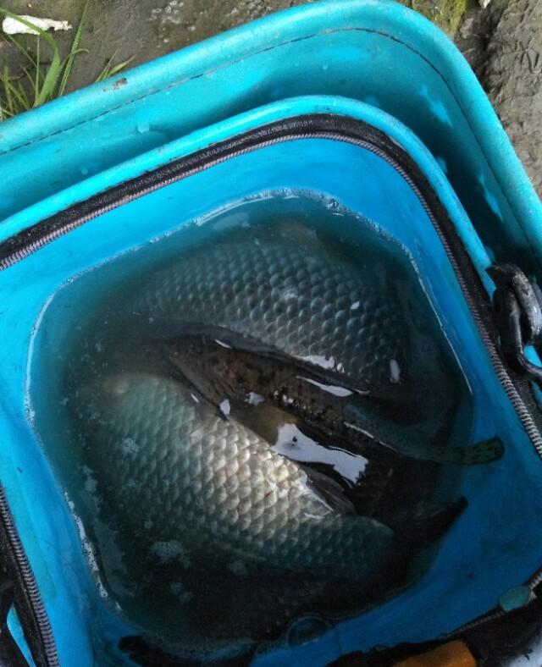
**Question:** What's the distance from my viewpoint to the surface at <312, 124>?
1. 53.8 centimeters
2. 11.6 centimeters
3. 25.0 centimeters
4. 115.8 centimeters
**Answer:** 1. 53.8 centimeters

**Question:** Range to the fish seen at <223, 520>?
1. 91.8 centimeters
2. 143.6 centimeters
3. 58.7 centimeters
**Answer:** 3. 58.7 centimeters

**Question:** Looking at this photo, what's the depth of the surface at <168, 538>?
1. 60.2 centimeters
2. 39.1 centimeters
**Answer:** 1. 60.2 centimeters

**Question:** What depth does the camera see the surface at <171, 449> at?
1. 104.2 centimeters
2. 184.6 centimeters
3. 327.0 centimeters
4. 58.8 centimeters
**Answer:** 4. 58.8 centimeters

**Question:** 90 centimeters: is the surface at <111, 311> farther than that from the camera?
1. Yes
2. No
**Answer:** 2. No

**Question:** Calculate the distance from the fish seen at <223, 520> to the surface at <168, 538>.
1. 4.0 centimeters
2. 2.1 centimeters
**Answer:** 1. 4.0 centimeters

